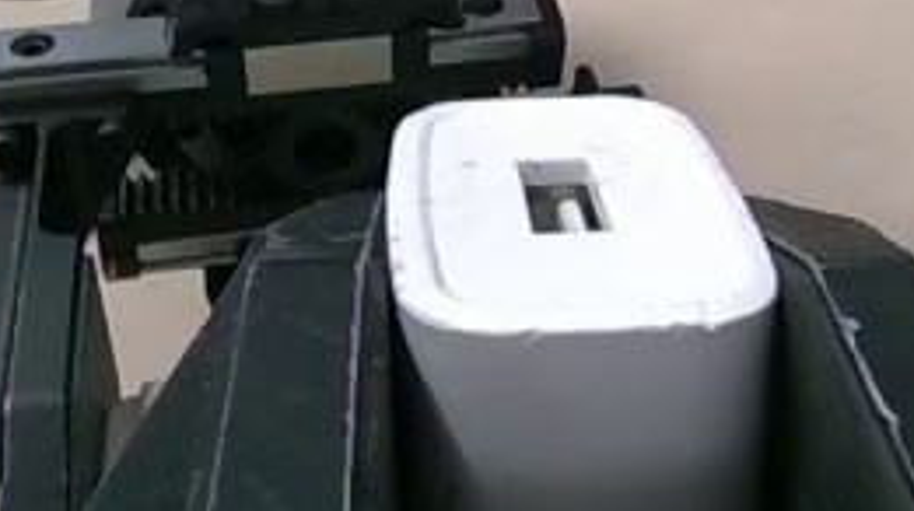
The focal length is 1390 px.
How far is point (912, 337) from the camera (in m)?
0.071
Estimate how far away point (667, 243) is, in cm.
7.9
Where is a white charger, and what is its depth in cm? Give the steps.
Position in the image: (583, 274)
Endpoints: (419, 501), (755, 491)
Apparent size = √((755 - 419)² + (501 - 491)²) = 336 px
Physical size ≈ 1.9 cm
Depth = focal length · physical size / apparent size = 1390 · 1.9 / 336 = 7.9 cm
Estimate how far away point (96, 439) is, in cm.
14.5
